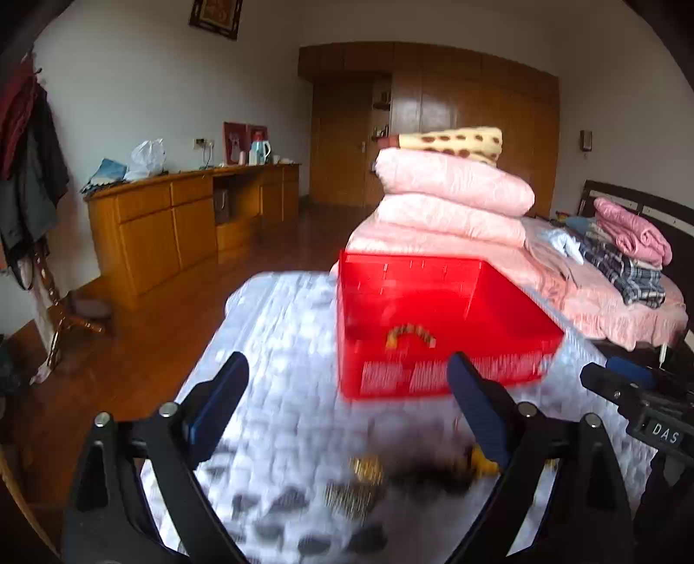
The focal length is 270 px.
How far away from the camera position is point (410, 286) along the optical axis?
1.414ft

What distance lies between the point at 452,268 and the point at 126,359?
4.187ft

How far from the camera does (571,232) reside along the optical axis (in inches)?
60.96

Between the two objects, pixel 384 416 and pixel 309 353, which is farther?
pixel 309 353

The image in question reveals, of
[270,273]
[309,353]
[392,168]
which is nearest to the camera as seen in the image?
[309,353]

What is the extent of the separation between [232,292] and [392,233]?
3.287ft

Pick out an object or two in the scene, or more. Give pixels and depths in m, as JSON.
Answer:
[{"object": "red plastic tray", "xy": [433, 321], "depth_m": 0.366}]

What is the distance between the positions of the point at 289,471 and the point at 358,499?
0.06m

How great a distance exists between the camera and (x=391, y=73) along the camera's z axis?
2.68 meters

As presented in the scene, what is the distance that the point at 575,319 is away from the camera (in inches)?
28.57

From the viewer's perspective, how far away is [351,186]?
3903 millimetres

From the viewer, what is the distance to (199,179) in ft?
4.71

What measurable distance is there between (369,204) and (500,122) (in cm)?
230.6

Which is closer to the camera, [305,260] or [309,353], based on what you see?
[309,353]

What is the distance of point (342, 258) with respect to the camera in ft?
1.27

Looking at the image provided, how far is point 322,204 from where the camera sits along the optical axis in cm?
410.7

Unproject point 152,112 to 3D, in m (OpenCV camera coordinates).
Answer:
(-1.426, -1.255, 1.224)

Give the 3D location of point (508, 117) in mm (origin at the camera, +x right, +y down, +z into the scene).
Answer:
(2062, -2161, 2486)
